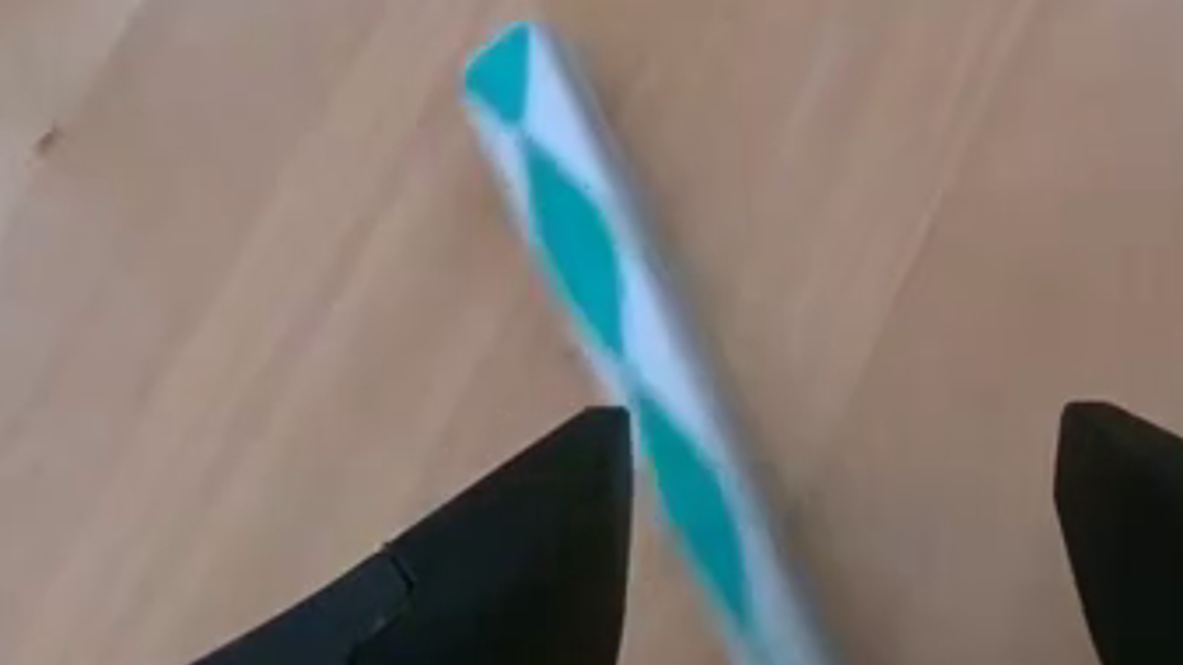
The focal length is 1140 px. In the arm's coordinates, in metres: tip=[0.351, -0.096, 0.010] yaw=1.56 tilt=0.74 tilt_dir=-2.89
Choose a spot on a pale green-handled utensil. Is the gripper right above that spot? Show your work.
Pale green-handled utensil: at (551, 148)
Where the gripper would land: (868, 503)
Gap right in the image ≈ -0.039 m
Gap up in the image ≈ 0.048 m
Image right, in the arm's axes = (cos(yaw), sin(yaw)) = (cos(1.56), sin(1.56)) = (0.011, 1.000)
Image up, in the arm's axes = (-sin(yaw), cos(yaw)) = (-1.000, 0.011)
Move = gap right × image right + gap up × image up = -0.039 × (0.011, 1.000) + 0.048 × (-1.000, 0.011) = (-0.048, -0.038) m
Goal = tip + move = (0.351, -0.096) + (-0.048, -0.038) = (0.303, -0.134) m
Length of the move = √((-0.048)² + (-0.038)²) = 0.061 m
Lined up (within 0.02 m)? 0.061 ≥ 0.02, so no
